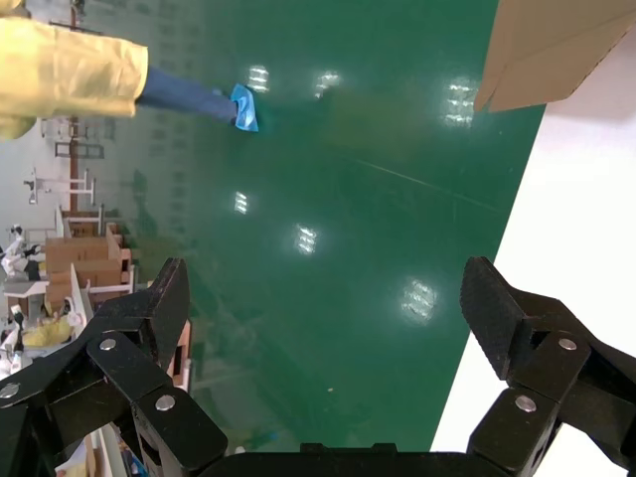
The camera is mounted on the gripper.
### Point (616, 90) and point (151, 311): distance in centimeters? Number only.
30.3

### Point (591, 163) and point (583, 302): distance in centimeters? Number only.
9.3

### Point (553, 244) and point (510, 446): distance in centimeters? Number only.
27.4

